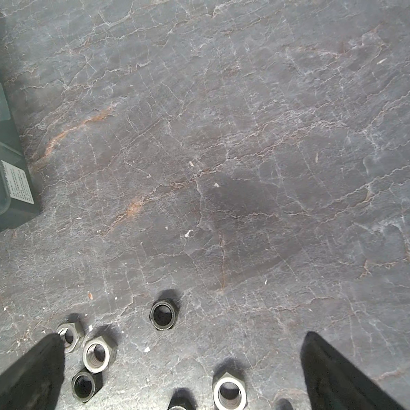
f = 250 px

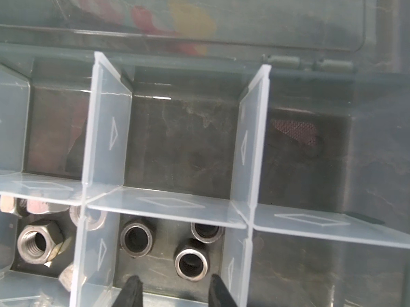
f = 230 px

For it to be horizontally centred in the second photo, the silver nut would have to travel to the right.
